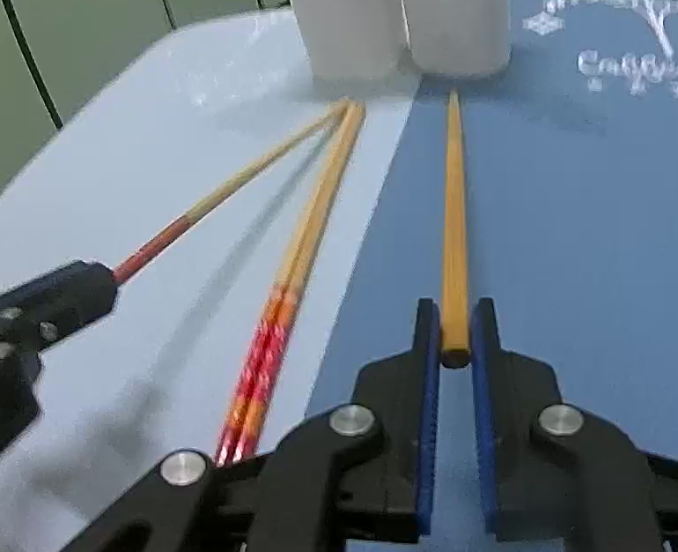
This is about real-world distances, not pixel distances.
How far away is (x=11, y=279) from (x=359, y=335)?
0.23 metres

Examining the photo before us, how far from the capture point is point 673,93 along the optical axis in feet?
0.86

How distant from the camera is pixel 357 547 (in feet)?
0.50

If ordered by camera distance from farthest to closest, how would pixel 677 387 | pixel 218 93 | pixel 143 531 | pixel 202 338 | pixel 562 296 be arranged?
pixel 218 93
pixel 202 338
pixel 562 296
pixel 677 387
pixel 143 531

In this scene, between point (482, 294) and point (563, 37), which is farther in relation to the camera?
point (563, 37)

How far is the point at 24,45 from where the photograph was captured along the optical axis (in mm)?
1226

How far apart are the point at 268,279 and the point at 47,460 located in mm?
134

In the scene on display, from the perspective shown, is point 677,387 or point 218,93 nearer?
point 677,387

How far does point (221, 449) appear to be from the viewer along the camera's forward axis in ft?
0.60

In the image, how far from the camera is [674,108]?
0.826ft

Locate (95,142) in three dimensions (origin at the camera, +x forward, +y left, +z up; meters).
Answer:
(0.393, 0.199, 0.096)

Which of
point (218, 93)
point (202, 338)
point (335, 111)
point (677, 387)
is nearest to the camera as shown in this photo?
point (677, 387)

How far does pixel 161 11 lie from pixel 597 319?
5.628ft

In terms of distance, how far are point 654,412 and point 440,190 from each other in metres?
0.14

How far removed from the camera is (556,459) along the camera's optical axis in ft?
0.22

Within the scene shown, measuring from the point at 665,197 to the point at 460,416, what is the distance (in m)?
0.14

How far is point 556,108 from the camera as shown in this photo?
0.28 metres

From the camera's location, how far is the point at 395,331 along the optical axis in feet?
0.68

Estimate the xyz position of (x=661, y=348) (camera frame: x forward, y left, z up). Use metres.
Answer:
(0.166, -0.111, -0.030)

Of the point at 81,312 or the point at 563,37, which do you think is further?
the point at 563,37

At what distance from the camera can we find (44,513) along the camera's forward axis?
0.18m

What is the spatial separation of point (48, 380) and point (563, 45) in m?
0.38

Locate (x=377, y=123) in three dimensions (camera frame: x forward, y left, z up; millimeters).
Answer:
(309, -21, 89)
